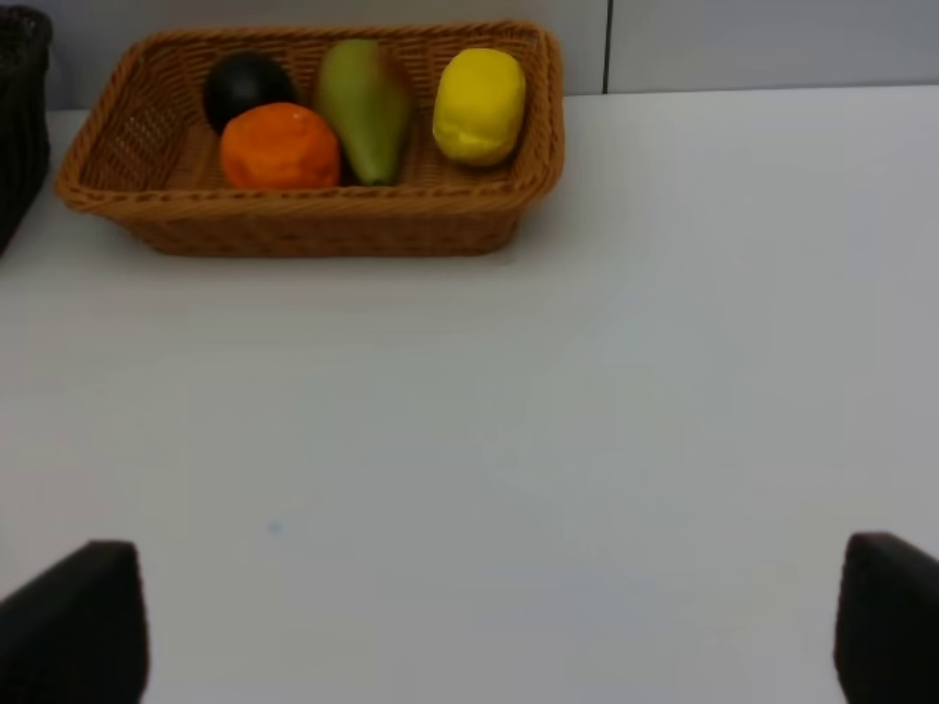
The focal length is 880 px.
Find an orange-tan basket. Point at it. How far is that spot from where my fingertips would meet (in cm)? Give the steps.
Where the fingertips would meet: pixel (500, 584), depth ≈ 12.0 cm
Orange-tan basket: pixel (294, 220), depth ≈ 51.1 cm
Forward = object depth - fingertip depth = 51.1 - 12.0 = 39.1 cm
Right of the fingertips ≈ -10.4 cm
Down from the fingertips ≈ -11.0 cm
Total distance = √(forward² + right² + down²) = √(39.1² + (-10.4)² + (-11.0)²) = 41.9 cm
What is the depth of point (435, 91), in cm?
63.5
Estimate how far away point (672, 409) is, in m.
0.47
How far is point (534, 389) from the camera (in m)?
0.48
